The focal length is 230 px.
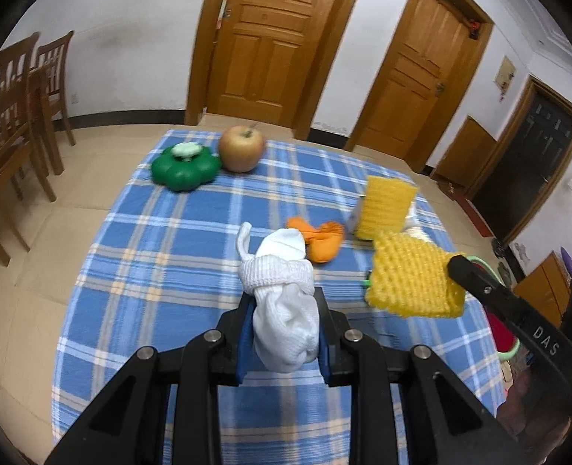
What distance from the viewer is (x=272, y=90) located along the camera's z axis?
1.614 metres

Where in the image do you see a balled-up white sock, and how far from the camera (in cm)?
[285,304], 8.6 cm

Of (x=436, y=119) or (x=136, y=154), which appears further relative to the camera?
(x=436, y=119)

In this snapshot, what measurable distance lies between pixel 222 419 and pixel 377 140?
94.25 inches

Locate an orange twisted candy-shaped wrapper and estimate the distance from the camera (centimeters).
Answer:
[319,239], 24.0 centimeters

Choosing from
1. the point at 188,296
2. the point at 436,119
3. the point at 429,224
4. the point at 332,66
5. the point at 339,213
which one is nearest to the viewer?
the point at 188,296

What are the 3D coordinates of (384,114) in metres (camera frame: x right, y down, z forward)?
(0.936, -1.117, 1.810)

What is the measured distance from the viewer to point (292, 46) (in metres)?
1.325

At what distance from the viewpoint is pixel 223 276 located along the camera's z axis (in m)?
0.203

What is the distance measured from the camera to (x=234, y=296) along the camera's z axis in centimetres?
19.3

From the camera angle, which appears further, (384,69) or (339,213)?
(384,69)

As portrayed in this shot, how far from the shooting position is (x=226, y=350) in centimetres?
7.2

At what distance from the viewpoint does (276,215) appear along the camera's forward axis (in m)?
0.277

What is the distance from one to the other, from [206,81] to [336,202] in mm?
1783

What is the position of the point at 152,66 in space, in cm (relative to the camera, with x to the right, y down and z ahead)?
(-94.6, -118.0, 109.0)

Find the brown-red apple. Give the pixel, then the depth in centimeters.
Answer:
(240, 148), 28.1 centimeters

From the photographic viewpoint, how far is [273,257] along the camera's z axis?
0.104 meters

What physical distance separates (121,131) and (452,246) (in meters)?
2.057

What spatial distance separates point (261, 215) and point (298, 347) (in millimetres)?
208

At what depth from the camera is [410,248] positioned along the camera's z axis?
0.480 ft
